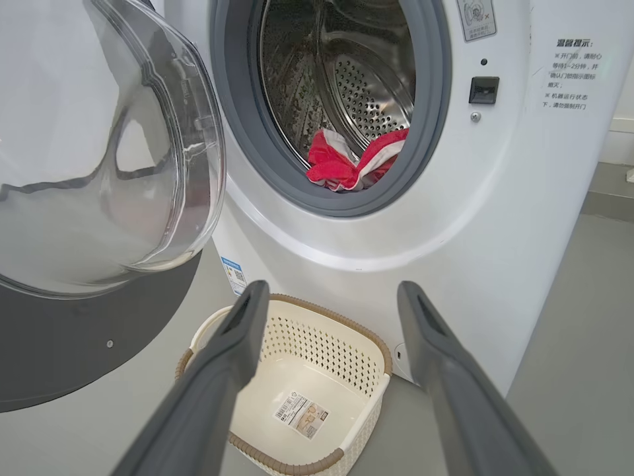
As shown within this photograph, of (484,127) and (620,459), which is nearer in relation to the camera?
(484,127)

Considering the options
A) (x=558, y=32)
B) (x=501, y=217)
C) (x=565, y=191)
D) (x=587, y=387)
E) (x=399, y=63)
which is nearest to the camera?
(x=558, y=32)

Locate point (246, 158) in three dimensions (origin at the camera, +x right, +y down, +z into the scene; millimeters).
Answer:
(-115, -128, 529)

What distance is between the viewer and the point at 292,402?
0.55 meters

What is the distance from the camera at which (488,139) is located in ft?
0.98

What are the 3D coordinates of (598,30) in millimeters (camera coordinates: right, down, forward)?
(189, -140, 206)

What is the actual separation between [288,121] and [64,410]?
669 millimetres

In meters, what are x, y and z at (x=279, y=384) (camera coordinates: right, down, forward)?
(-0.067, 0.264, 0.585)

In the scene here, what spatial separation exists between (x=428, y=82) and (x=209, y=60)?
0.31 meters

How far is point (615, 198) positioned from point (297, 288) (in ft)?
2.85

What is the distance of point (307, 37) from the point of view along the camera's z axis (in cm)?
63.2

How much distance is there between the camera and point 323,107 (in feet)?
2.22

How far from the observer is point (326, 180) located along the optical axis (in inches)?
20.25

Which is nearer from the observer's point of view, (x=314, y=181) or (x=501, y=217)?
(x=501, y=217)

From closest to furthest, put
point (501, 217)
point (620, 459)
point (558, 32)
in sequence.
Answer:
point (558, 32), point (501, 217), point (620, 459)

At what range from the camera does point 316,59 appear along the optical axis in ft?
2.18

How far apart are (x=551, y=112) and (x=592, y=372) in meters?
0.52

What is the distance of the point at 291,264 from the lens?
57.1cm

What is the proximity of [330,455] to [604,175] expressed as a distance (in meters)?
1.05

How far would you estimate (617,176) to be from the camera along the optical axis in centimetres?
87.8

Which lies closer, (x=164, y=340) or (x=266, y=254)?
(x=266, y=254)

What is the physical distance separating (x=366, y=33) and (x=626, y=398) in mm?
776

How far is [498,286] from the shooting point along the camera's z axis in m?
0.35
